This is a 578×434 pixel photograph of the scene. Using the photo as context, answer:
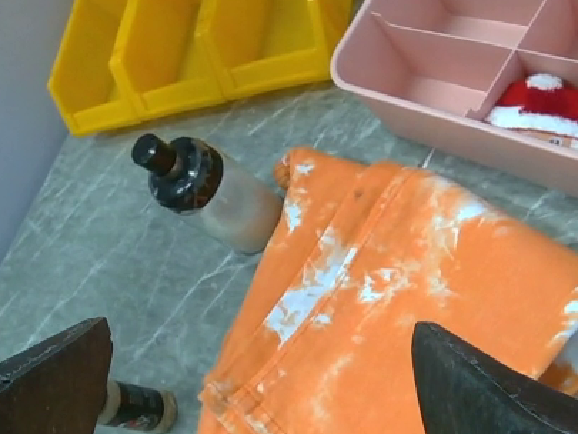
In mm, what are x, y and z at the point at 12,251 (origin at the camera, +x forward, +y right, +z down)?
(725, -364, 46)

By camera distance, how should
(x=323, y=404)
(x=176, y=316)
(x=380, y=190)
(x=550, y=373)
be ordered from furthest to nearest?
(x=176, y=316) > (x=380, y=190) > (x=323, y=404) > (x=550, y=373)

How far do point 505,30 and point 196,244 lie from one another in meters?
0.324

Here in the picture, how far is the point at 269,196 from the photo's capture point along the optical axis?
1.580 ft

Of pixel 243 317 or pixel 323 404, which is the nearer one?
pixel 323 404

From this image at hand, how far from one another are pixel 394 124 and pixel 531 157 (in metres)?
0.121

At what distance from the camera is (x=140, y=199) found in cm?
61.9

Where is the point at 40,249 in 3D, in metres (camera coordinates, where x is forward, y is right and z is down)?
(0.690, -0.309, 0.040)

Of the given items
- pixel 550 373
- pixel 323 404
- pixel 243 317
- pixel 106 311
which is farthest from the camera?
pixel 106 311

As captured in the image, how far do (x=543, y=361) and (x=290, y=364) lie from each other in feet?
0.564

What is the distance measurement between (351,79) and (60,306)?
418 mm

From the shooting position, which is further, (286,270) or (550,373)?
(286,270)

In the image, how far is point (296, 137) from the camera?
0.528 meters

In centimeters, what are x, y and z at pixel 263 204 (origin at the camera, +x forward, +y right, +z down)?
(47.3, -2.2, -1.0)

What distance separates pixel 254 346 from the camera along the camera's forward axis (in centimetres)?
41.3

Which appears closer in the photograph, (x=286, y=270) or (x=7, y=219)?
(x=286, y=270)

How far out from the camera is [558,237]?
0.369m

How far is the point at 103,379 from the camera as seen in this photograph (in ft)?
0.462

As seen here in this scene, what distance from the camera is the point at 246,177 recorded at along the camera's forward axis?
1.503 ft

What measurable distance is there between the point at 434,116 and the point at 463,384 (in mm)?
278

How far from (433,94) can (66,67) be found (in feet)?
1.459

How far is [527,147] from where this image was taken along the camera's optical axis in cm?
32.3

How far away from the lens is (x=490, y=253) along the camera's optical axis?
342mm
